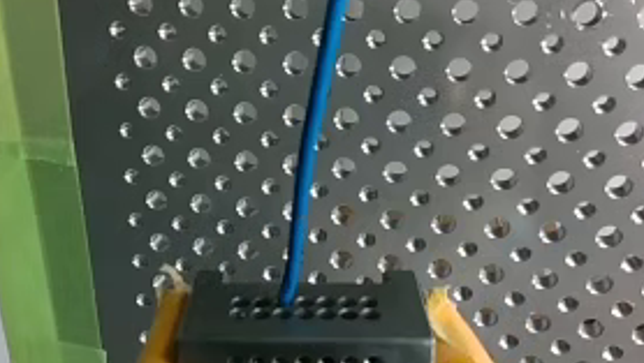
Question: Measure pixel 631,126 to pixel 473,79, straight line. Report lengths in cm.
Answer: about 5.8 centimetres

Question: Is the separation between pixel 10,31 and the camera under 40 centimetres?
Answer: yes

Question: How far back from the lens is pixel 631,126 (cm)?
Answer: about 25.6 centimetres

